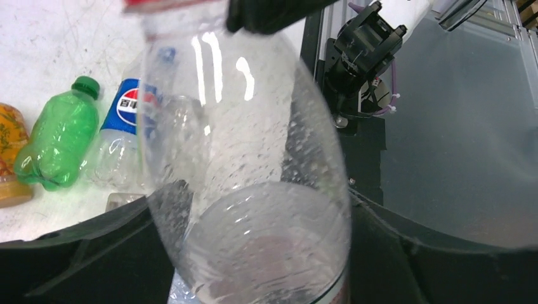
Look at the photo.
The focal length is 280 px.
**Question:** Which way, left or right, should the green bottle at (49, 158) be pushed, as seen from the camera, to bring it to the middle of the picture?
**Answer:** Right.

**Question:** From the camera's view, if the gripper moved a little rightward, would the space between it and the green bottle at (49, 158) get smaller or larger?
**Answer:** Larger.

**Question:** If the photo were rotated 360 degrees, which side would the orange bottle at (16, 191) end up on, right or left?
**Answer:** Left.

